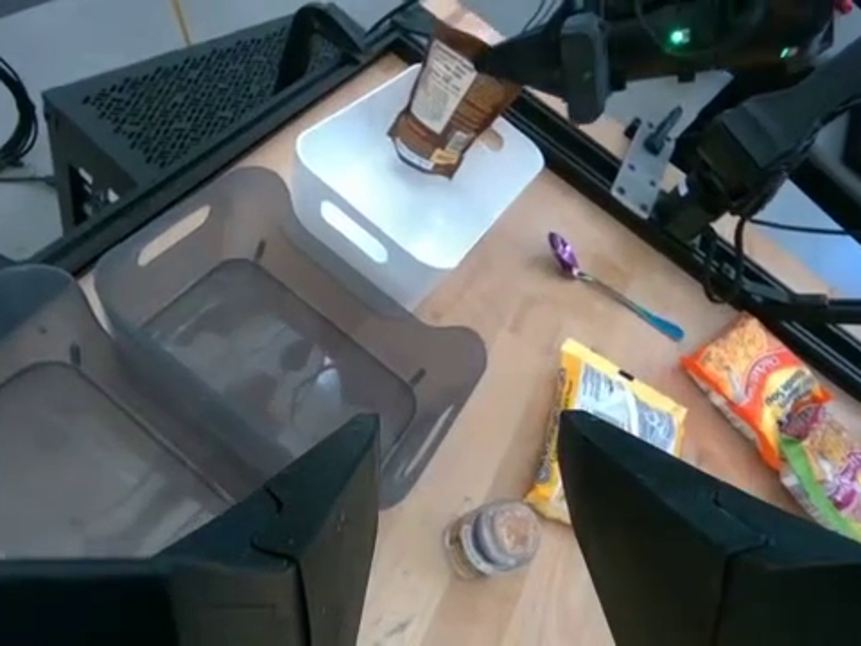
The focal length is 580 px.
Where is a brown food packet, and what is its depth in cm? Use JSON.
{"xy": [461, 97], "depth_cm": 43.1}
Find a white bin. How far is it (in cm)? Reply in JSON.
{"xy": [417, 207], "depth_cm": 50.5}
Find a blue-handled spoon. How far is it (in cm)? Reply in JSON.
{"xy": [560, 248], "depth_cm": 54.0}
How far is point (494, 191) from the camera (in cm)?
52.0
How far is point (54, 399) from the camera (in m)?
0.324
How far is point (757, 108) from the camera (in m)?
0.534
